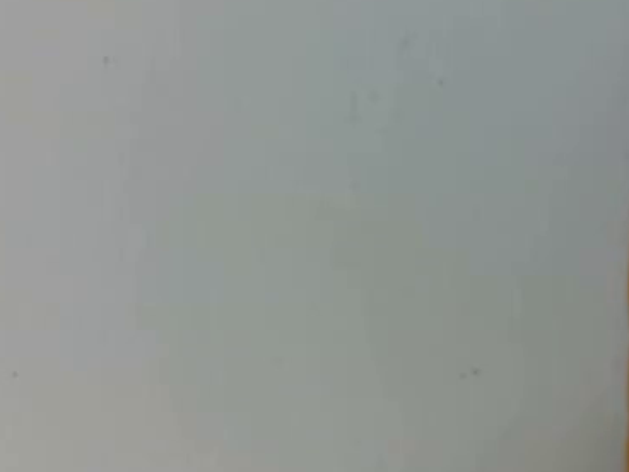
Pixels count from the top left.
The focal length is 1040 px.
Q1. Are the camera and the spot at pixel <317, 349> separated by more than 25 centimetres? Answer yes or no.
A1. No.

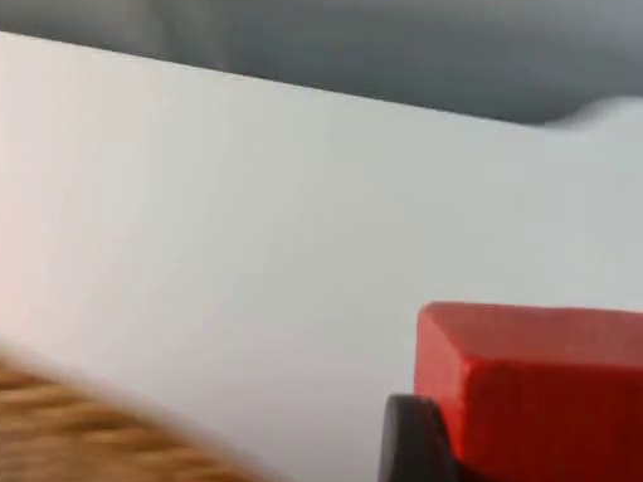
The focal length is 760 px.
Q2. Are the camera and the red cube near <568, 392> separated by more than 20 centimetres? Answer yes or no.
A2. No.

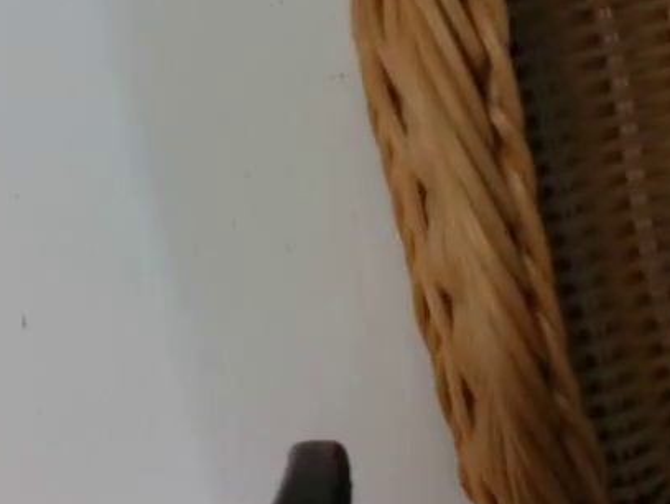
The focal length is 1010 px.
Q3. Are the camera and the spot at pixel <664, 285> separated by more than 10 centimetres? Answer yes or no.
A3. Yes.

